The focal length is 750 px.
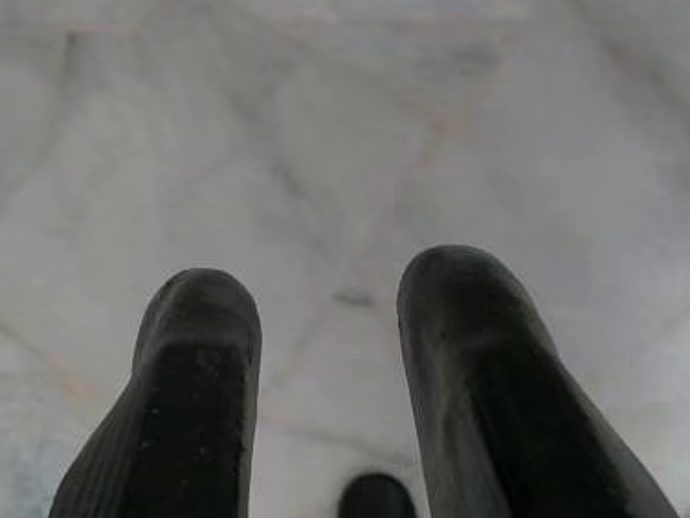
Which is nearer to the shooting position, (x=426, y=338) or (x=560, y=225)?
(x=426, y=338)

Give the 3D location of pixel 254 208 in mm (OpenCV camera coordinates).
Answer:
(-84, -45, 681)

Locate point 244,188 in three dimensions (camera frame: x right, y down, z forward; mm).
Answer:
(-93, -64, 684)

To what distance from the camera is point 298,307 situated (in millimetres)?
665

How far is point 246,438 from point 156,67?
27.35 inches

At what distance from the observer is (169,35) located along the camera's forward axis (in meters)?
0.716

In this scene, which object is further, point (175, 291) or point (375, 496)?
point (375, 496)

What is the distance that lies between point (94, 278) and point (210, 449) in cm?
64.5

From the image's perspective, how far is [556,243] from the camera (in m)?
0.682

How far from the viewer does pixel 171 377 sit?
0.221ft

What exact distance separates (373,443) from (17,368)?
0.326 metres

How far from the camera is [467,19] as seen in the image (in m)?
0.717

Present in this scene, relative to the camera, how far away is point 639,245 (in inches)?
26.93

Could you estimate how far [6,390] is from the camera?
64.8cm

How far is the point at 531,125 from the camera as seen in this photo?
70.1cm

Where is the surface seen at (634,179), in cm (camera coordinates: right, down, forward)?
(26.0, -7.2, 69.5)

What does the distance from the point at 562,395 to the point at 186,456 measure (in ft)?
0.112

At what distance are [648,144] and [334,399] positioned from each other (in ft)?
1.206

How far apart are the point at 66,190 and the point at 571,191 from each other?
0.466 meters

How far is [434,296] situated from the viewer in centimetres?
9.1
